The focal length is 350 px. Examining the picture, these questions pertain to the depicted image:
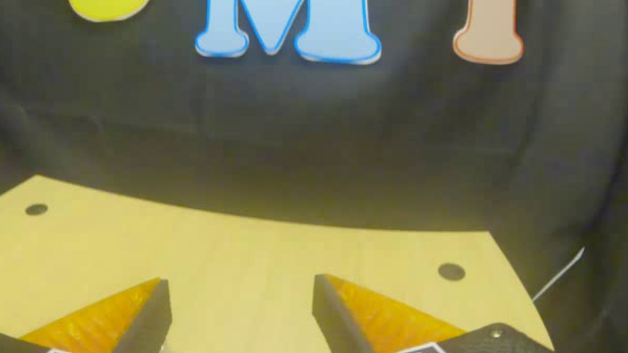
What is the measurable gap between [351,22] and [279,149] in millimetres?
298

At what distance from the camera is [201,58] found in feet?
1.823

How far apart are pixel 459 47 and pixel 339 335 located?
576 millimetres

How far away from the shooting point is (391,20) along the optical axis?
1.668 ft

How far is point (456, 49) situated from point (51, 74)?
2.853 ft

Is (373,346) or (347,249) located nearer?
(373,346)

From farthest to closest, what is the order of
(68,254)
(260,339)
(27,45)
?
1. (27,45)
2. (68,254)
3. (260,339)

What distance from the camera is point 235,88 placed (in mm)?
582

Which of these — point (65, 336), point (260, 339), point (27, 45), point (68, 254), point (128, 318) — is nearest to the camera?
point (65, 336)

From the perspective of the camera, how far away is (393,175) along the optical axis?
0.664 meters

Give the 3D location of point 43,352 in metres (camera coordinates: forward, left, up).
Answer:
(0.059, 0.068, -0.061)

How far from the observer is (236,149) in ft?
2.118

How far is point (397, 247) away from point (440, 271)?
11.0 centimetres

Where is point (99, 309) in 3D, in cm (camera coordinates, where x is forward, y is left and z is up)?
(10.2, 7.8, -6.3)

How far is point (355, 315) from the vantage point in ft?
0.388

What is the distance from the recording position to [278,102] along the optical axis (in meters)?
0.591

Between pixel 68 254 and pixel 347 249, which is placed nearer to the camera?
pixel 68 254

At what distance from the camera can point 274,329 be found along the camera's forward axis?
415mm

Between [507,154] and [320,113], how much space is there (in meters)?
0.412

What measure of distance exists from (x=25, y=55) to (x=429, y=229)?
3.543 feet

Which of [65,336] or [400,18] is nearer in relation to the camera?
[65,336]

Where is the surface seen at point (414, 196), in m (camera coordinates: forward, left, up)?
(0.688, -0.213, -0.052)

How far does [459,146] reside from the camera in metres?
0.626
